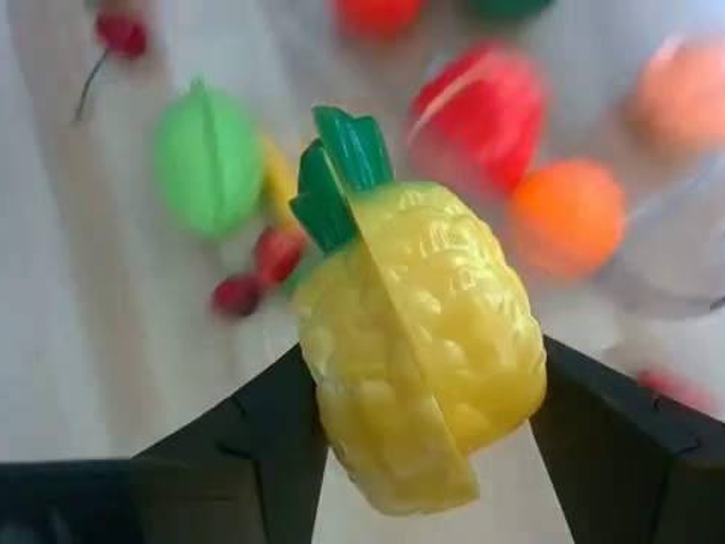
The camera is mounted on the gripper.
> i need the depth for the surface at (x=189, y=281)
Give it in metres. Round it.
About 0.25 metres.
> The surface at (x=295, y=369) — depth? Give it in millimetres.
Depth: 86 millimetres.
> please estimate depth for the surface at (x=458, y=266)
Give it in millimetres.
Its depth is about 77 millimetres.
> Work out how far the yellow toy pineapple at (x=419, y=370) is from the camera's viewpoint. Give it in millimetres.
About 73 millimetres.
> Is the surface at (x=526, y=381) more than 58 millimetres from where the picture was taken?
Yes
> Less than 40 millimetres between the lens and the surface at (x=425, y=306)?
No
